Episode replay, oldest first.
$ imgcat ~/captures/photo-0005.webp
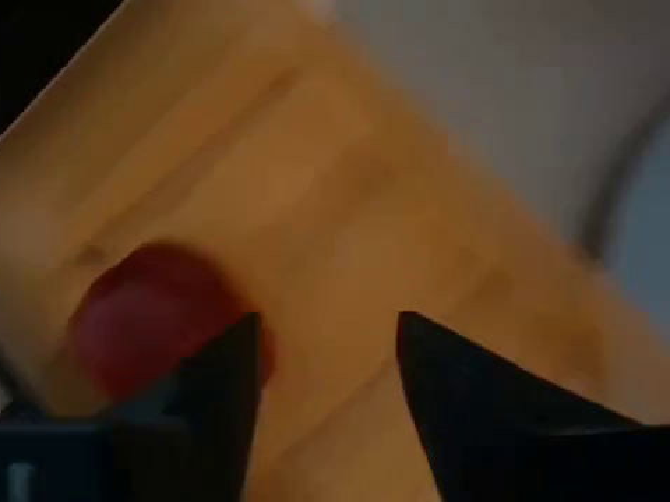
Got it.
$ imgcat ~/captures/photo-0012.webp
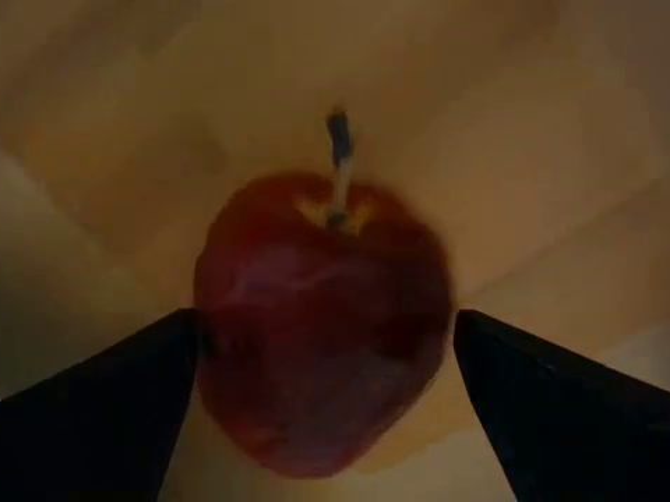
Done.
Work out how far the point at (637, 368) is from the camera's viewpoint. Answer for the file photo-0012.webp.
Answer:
19.8 centimetres
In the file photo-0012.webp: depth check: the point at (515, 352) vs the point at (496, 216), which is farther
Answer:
The point at (496, 216)
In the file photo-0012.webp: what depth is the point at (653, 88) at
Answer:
15.0 centimetres
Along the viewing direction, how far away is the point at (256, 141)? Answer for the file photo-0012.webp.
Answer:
14.4 centimetres
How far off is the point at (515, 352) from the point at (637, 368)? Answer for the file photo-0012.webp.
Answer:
14.7 centimetres
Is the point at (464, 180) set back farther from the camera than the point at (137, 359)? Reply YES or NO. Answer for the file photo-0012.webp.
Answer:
YES
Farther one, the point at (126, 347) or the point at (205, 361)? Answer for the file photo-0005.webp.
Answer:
The point at (126, 347)
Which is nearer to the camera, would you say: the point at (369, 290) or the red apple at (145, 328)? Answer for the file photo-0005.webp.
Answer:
The red apple at (145, 328)
